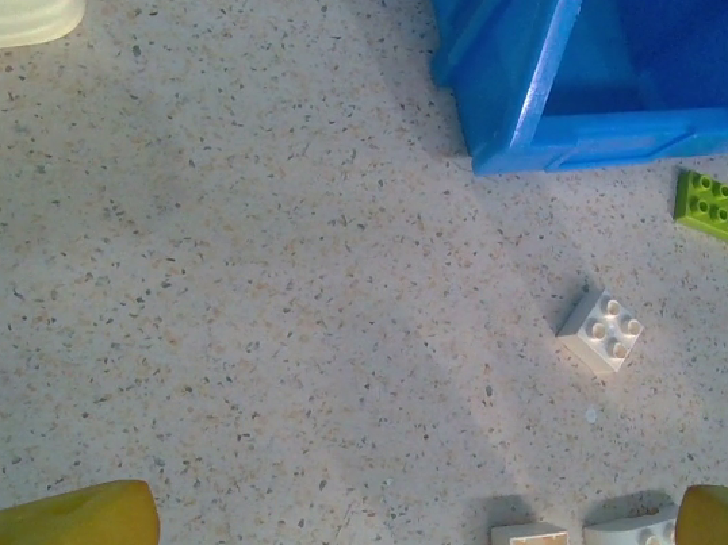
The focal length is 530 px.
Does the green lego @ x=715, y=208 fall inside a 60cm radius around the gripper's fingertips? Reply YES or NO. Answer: YES
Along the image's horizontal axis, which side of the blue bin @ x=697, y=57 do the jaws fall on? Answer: Left
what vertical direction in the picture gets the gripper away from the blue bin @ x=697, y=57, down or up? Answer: Down
